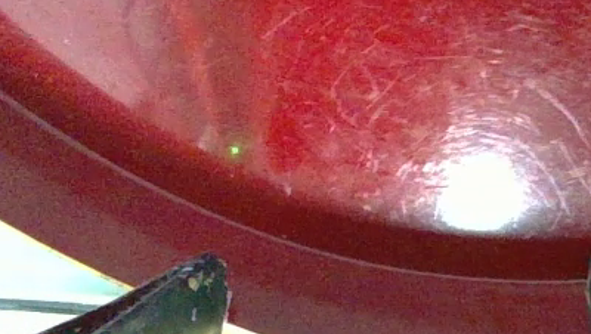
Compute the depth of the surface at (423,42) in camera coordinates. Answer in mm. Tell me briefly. 119 mm.
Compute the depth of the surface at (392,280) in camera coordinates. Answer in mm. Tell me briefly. 155 mm.
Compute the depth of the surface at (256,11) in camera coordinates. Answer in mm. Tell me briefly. 126 mm.
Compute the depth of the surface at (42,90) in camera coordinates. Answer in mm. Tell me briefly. 155 mm.
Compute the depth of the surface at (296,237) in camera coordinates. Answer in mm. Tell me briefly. 160 mm.
